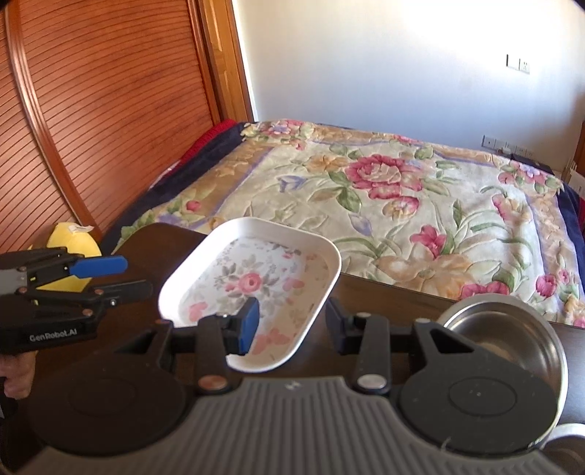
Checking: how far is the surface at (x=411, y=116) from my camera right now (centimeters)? 154.8
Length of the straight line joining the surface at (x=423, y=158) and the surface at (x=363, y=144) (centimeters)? 24.8
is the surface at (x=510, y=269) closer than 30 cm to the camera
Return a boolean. False
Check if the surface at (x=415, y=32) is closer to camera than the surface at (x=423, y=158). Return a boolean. False
